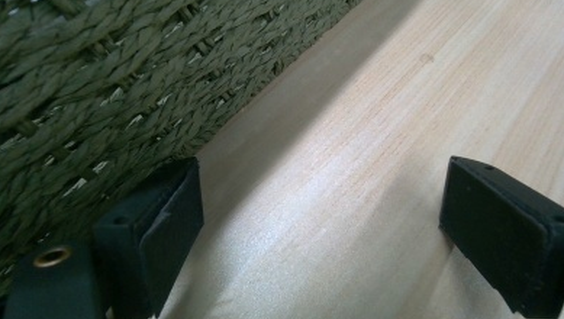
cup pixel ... No cup visible.
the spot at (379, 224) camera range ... 10.2 cm.
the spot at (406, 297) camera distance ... 9.1 cm.
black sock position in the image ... Not visible.
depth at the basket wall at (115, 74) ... 7.2 cm.
